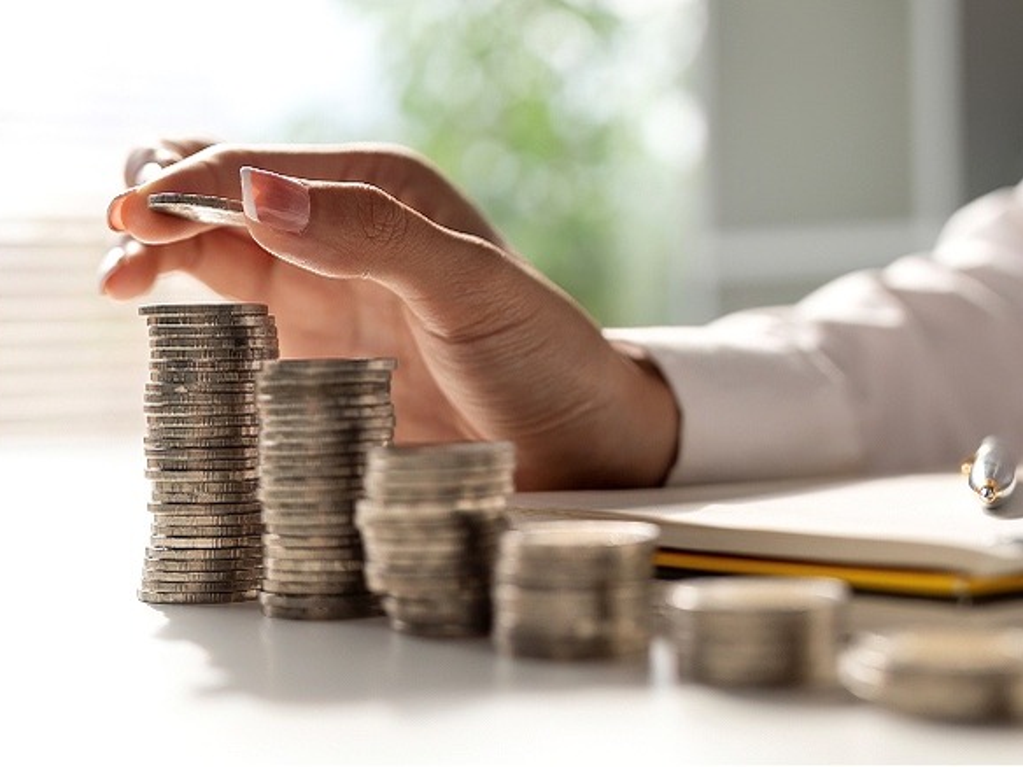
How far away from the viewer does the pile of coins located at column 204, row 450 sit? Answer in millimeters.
434 millimeters.
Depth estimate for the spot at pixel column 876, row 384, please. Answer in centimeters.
64.7 centimeters.
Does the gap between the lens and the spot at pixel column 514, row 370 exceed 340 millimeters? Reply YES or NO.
YES.
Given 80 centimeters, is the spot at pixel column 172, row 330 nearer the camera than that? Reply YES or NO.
YES.
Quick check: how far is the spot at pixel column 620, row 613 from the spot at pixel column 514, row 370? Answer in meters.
0.142 meters.
